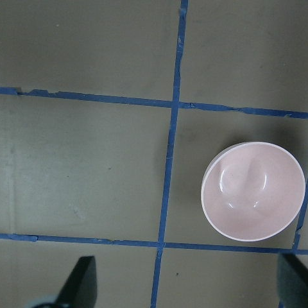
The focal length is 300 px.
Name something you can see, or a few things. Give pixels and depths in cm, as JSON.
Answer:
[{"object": "bowl", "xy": [253, 190], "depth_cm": 48.0}]

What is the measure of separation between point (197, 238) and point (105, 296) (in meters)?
0.196

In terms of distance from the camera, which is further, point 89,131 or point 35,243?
point 35,243

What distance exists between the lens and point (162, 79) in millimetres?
438

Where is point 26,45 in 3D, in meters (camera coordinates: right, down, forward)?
(-0.181, -0.154, 0.425)

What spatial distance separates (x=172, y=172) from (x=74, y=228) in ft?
0.612

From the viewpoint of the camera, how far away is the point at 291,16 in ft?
1.371

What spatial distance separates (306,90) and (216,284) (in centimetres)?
36.2

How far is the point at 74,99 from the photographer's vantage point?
444mm

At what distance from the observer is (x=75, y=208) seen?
488mm

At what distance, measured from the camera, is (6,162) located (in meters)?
0.467

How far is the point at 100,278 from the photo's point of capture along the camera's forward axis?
20.54 inches

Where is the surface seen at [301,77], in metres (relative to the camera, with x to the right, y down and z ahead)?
(0.223, -0.116, 0.440)

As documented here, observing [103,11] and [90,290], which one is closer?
[90,290]

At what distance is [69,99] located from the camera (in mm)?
444

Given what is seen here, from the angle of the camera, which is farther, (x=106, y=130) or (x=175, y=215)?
(x=175, y=215)

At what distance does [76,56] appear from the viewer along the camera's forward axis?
1.407 ft

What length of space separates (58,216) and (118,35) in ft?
0.980
